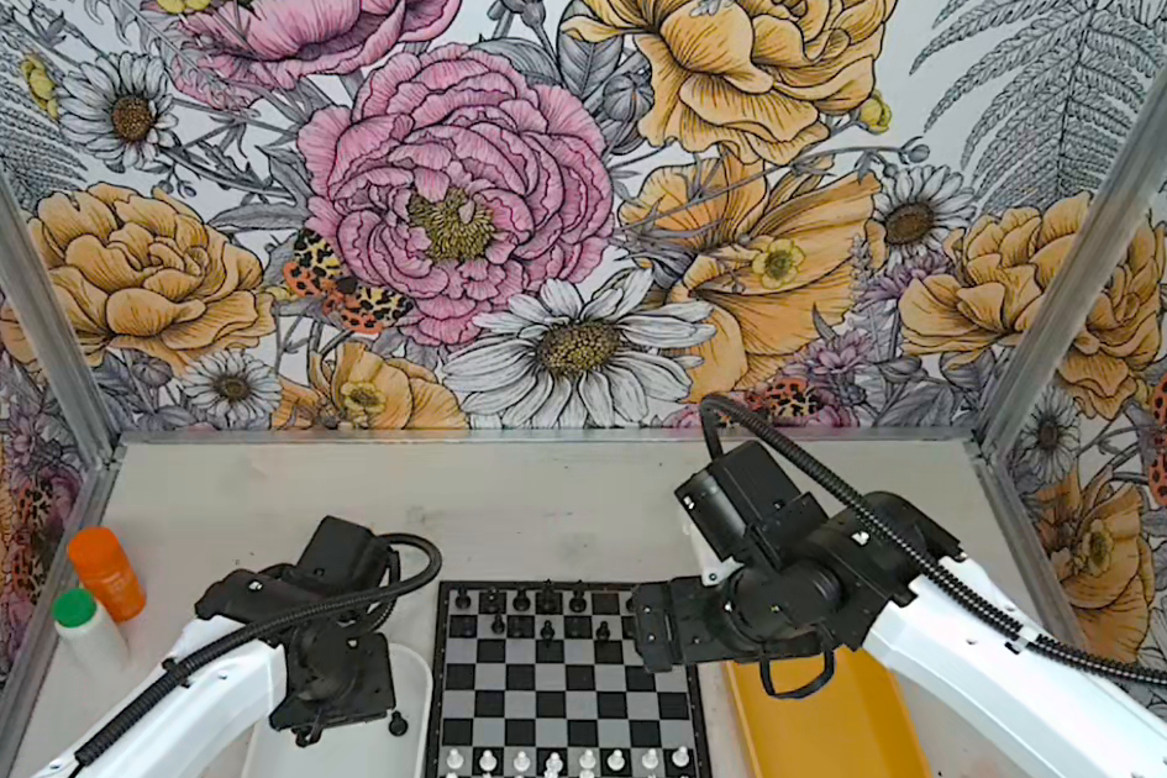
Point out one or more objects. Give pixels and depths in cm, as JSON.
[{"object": "black white chess board", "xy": [547, 704], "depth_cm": 97.0}, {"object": "orange bottle", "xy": [104, 566], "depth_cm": 100.2}]
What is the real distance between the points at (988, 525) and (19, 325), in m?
1.20
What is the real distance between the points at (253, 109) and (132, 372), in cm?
41.4
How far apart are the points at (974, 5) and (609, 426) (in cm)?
61.5
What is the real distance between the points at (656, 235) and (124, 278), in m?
0.62
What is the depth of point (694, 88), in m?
0.95
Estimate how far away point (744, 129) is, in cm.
97.6
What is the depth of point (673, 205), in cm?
103.8
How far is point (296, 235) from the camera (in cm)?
106.6
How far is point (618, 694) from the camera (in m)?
0.97
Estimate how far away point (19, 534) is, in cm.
109.0
